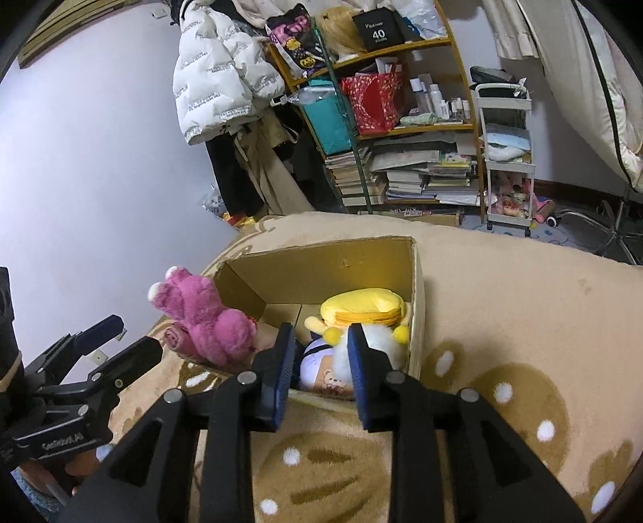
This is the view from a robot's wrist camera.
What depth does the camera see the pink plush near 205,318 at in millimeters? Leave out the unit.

210

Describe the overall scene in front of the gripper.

An open cardboard box holding several soft toys sits on a patterned blanket, with black gripper jaws in the foreground. Behind it are a crowded shelf, a small white rolling cart and clothes hanging by a pale wall.

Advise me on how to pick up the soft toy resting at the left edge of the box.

Grip its body gently and lift straight up.

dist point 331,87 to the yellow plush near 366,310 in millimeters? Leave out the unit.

894

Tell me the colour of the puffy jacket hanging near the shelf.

The puffy jacket is white.

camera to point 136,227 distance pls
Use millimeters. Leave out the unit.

972

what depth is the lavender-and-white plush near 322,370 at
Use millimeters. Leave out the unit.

223

